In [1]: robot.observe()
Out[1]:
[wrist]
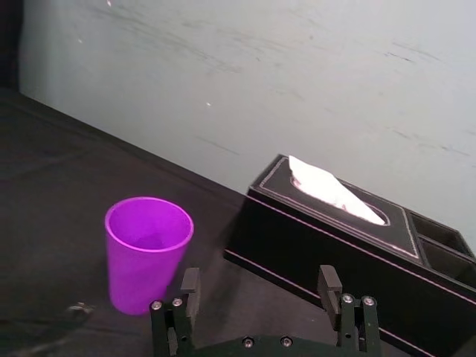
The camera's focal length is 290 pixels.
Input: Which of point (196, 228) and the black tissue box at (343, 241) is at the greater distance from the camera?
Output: point (196, 228)
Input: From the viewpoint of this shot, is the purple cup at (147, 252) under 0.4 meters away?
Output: yes
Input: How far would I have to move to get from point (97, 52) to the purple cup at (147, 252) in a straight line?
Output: ~0.755 meters
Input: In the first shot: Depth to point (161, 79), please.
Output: ~0.724 meters
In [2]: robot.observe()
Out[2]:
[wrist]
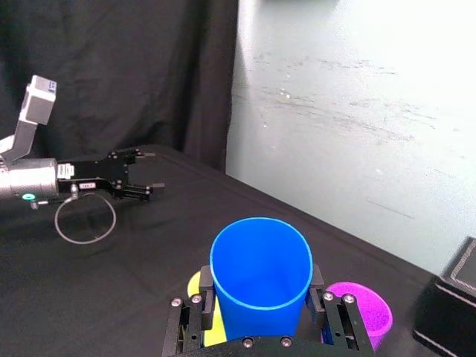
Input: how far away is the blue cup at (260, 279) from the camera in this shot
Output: ~0.203 meters
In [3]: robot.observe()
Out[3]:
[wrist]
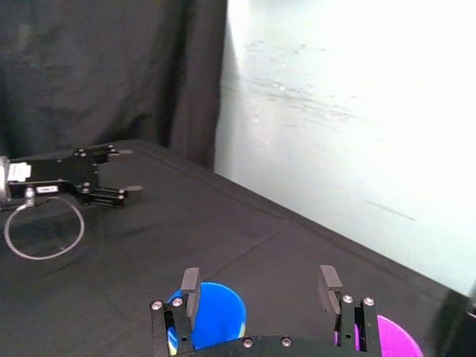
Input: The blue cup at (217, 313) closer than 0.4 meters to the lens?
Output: yes
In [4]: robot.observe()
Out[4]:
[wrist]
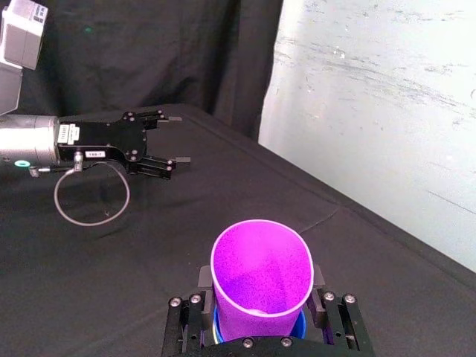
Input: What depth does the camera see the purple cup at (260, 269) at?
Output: ~0.194 meters
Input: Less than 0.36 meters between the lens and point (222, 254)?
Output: yes
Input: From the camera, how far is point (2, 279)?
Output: ~0.314 meters
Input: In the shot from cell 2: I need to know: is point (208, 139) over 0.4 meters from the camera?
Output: yes
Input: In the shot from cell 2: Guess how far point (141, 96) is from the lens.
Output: ~0.858 meters
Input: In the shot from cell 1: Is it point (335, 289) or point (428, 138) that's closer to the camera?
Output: point (335, 289)
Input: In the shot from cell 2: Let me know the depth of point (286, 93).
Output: ~0.892 meters
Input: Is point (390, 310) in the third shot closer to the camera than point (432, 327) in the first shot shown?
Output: no
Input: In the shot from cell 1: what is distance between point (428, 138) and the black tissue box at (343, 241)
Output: ~0.434 meters
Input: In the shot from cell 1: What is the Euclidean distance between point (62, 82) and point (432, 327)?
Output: ~0.988 meters
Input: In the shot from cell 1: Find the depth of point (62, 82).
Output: ~0.835 meters
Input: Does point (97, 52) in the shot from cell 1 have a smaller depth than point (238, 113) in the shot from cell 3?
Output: yes
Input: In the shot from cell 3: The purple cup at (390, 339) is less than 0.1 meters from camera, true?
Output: no
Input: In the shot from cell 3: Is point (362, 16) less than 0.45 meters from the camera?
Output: no
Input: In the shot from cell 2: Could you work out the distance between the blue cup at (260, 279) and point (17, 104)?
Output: ~0.821 meters
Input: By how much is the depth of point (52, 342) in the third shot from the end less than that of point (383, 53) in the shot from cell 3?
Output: 0.298 meters
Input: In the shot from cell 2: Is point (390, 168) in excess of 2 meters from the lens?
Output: no
